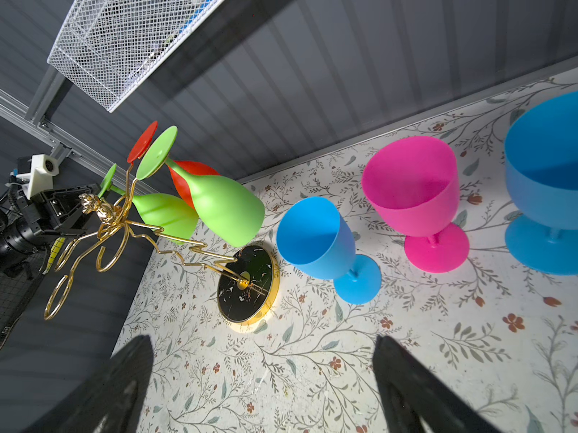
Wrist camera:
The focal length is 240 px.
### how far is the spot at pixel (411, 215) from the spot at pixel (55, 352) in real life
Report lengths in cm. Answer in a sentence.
As the crow flies, the spot at pixel (55, 352) to the spot at pixel (411, 215) is 92 centimetres.

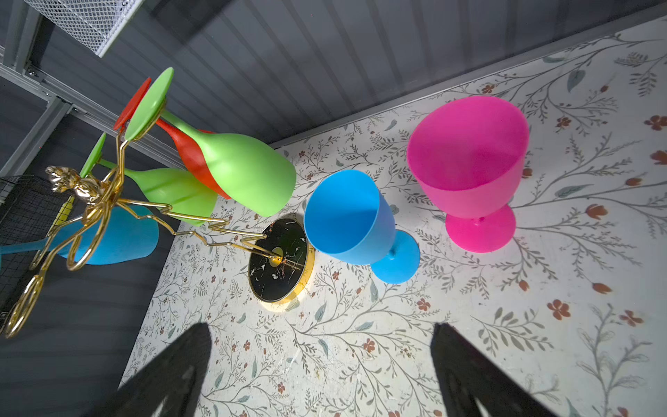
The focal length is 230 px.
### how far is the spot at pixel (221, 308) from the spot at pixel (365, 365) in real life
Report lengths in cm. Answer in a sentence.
As the crow flies, the spot at pixel (365, 365) to the spot at pixel (221, 308) is 34 centimetres.

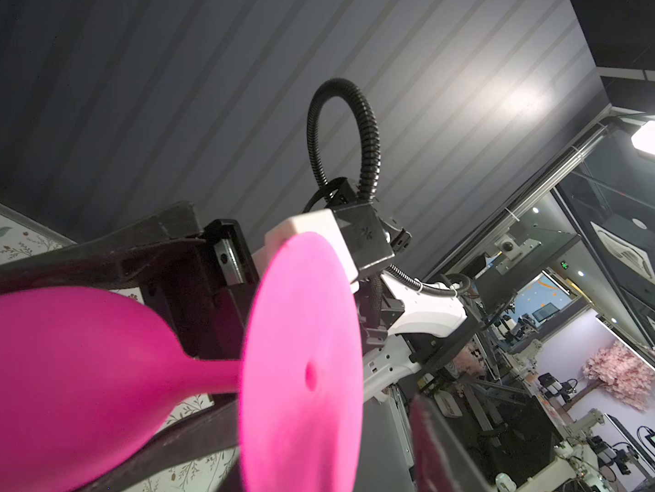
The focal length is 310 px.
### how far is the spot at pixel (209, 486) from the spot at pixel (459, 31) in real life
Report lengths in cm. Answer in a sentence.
As the crow flies, the spot at pixel (459, 31) to the spot at pixel (209, 486) is 83 centimetres.

